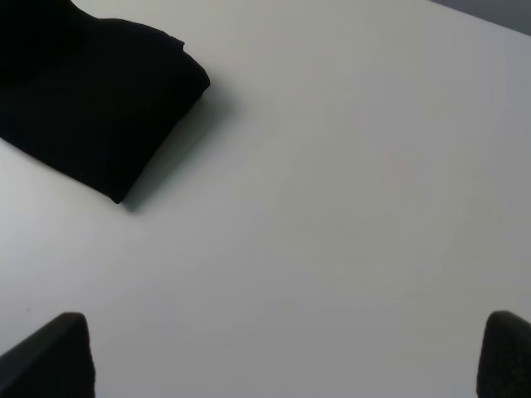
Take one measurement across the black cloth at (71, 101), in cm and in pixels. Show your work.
Real span ≈ 15.5 cm
Edge pixels: (40, 159), (117, 20)
Span in pixels = √((117 - 40)² + (159 - 20)²) = 159 px
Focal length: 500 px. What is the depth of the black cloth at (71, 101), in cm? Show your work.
Distance = focal length · real span / span in pixels = 500 · 15.5 / 159 = 48.7 cm
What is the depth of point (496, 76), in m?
0.515
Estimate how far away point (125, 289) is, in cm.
41.2
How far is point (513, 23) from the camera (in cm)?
60.2
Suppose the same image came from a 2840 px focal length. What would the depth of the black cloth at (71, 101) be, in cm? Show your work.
Distance = focal length · real span / span in pixels = 2840 · 15.5 / 159 = 276.9 cm
